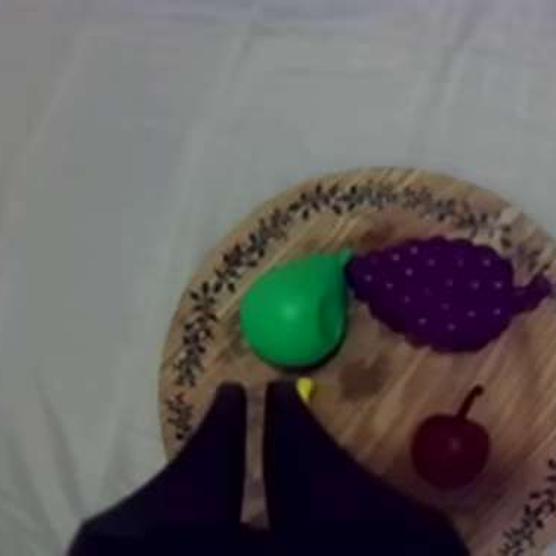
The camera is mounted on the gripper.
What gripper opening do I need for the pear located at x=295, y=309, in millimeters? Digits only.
71
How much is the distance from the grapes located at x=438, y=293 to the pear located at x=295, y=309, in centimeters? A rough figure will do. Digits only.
9
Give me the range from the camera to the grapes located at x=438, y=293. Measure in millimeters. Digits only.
340
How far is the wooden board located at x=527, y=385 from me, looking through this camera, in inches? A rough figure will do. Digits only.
14
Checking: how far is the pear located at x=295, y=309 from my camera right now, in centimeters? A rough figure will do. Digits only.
36
